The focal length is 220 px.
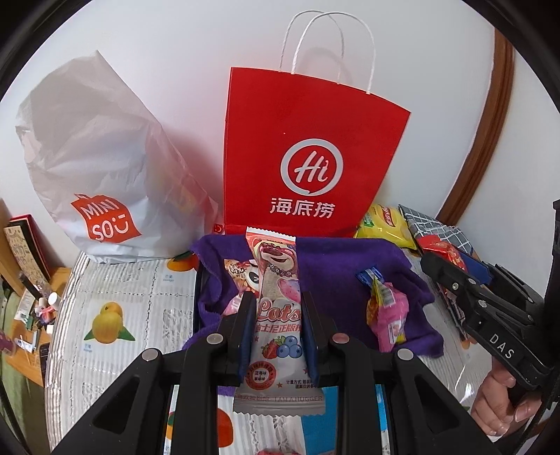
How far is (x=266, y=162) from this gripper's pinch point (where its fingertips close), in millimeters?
181

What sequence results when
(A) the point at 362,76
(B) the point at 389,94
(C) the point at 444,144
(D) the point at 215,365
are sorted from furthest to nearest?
(C) the point at 444,144, (B) the point at 389,94, (A) the point at 362,76, (D) the point at 215,365

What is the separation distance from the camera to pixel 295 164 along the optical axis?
258 mm

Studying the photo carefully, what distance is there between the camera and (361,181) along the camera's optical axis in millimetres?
282

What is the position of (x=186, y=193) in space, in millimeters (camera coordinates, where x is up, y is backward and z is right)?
(69, -271, -123)

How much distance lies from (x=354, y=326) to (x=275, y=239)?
0.21 m

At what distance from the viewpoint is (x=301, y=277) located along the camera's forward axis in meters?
0.33

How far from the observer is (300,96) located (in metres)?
0.19

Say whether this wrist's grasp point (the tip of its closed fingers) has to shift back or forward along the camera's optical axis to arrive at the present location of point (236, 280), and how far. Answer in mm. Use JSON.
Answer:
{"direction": "forward", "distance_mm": 117}

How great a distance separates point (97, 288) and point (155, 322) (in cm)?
12.6

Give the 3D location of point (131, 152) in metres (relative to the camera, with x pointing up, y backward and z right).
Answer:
(0.094, -0.170, -0.149)

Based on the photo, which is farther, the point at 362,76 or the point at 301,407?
the point at 362,76

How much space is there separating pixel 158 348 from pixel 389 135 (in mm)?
401

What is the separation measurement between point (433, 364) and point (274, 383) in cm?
33.1

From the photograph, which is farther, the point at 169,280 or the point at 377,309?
the point at 169,280

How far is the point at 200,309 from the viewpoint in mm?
232

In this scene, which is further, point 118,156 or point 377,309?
point 377,309

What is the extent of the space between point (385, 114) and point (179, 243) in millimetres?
332

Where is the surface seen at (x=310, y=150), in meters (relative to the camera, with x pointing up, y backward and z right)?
(0.114, -0.245, 0.042)

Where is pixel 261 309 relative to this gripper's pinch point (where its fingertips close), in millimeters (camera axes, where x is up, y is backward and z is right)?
(2, 28, -7)

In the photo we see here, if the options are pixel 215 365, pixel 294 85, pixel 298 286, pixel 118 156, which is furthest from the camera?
pixel 294 85

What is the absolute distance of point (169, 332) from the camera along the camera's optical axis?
0.763 feet

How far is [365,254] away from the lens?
0.37 metres

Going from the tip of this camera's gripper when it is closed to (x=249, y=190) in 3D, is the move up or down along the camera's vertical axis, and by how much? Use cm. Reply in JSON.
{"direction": "up", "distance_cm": 10.5}

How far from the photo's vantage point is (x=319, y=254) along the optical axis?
35.7cm

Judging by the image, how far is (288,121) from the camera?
0.705ft
